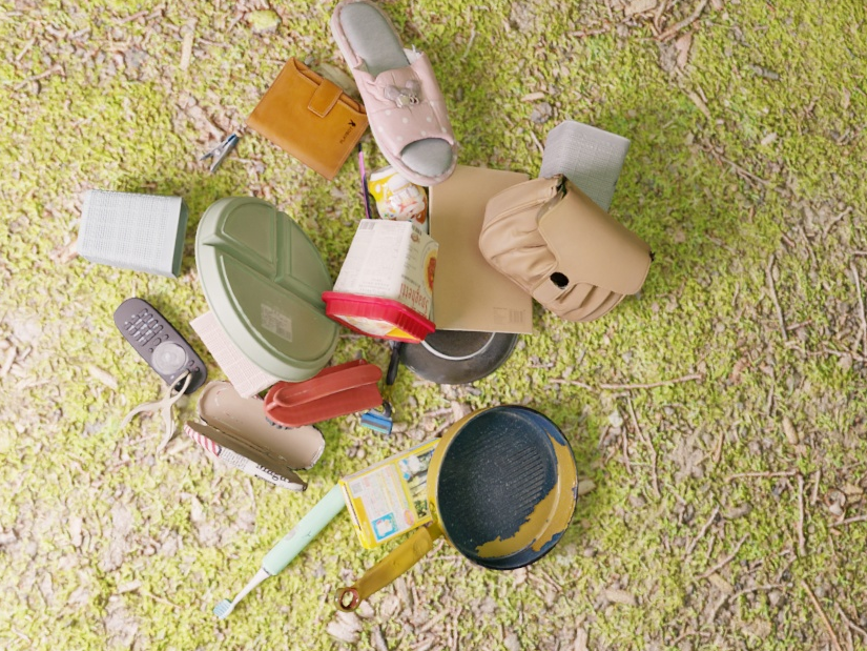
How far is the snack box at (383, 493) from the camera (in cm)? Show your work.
Opposite edges: (338, 485), (439, 440)
True size parallel to the image plane ≈ 13.3 cm
Apparent size = √((439 - 338)² + (485 - 440)²) = 111 px
Focal length ≈ 960 px
Depth = focal length · true size / apparent size = 960 · 13.3 / 111 = 115.0 cm
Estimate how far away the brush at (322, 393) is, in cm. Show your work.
Opposite edges: (263, 408), (380, 377)
True size parallel to the image plane ≈ 14.3 cm
Apparent size = √((380 - 263)² + (408 - 377)²) = 121 px
Depth = focal length · true size / apparent size = 960 · 14.3 / 121 = 113.5 cm
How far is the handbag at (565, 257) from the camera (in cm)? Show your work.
Opposite edges: (496, 194), (623, 298)
True size parallel to the image plane ≈ 19.9 cm
Apparent size = √((623 - 496)² + (298 - 194)²) = 164 px
Depth = focal length · true size / apparent size = 960 · 19.9 / 164 = 116.5 cm
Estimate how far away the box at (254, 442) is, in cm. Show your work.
Opposite edges: (197, 403), (315, 464)
True size parallel to the image plane ≈ 15.6 cm
Apparent size = √((315 - 197)² + (464 - 403)²) = 133 px
Depth = focal length · true size / apparent size = 960 · 15.6 / 133 = 112.6 cm
